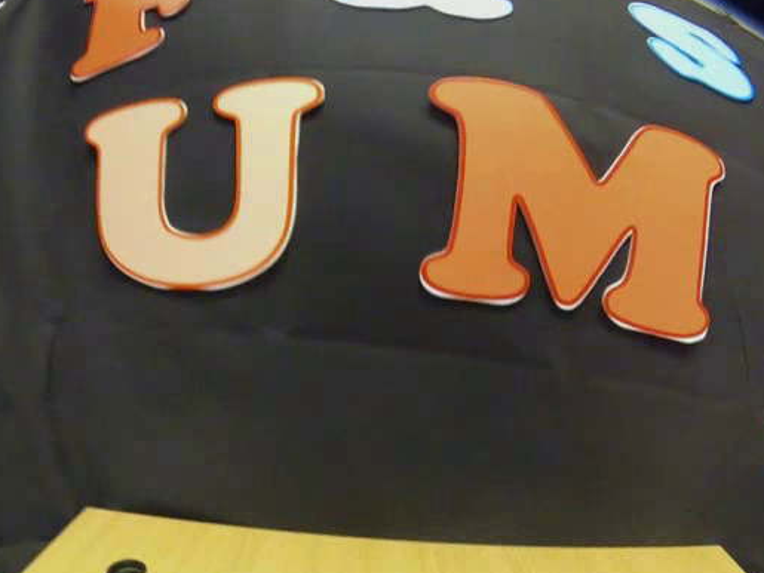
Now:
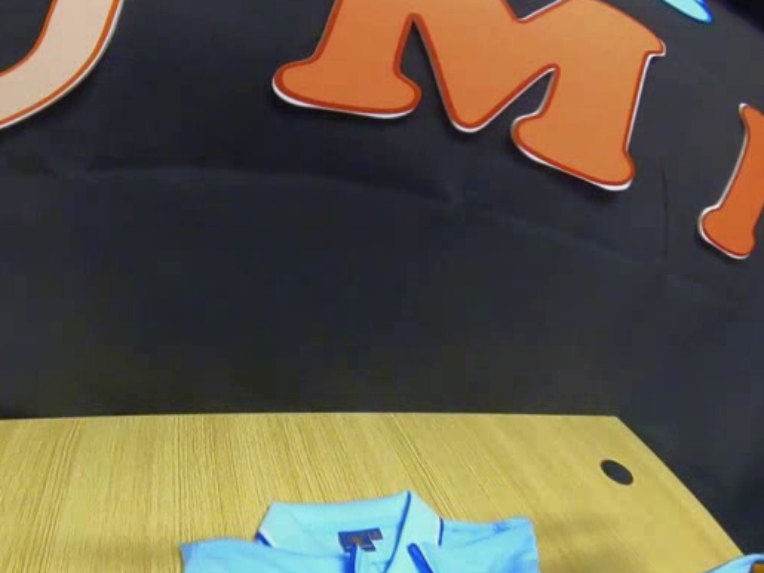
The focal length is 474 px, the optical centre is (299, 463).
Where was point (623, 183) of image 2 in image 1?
[700, 333]
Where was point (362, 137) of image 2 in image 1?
[488, 322]
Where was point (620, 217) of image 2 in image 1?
[702, 363]
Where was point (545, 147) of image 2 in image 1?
[630, 313]
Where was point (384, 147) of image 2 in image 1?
[505, 330]
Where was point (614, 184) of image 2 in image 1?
[693, 336]
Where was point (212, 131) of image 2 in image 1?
[378, 319]
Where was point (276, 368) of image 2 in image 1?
[423, 503]
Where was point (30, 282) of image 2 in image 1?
[237, 421]
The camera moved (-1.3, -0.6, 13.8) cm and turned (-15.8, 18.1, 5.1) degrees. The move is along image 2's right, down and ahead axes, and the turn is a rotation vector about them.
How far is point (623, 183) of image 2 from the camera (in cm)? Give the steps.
In image 1: (700, 333)
Lens distortion: too large to triangulate
Depth ≈ 31.1 cm
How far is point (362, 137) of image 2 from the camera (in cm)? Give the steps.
In image 1: (488, 322)
Lens distortion: too large to triangulate
Depth ≈ 30.2 cm
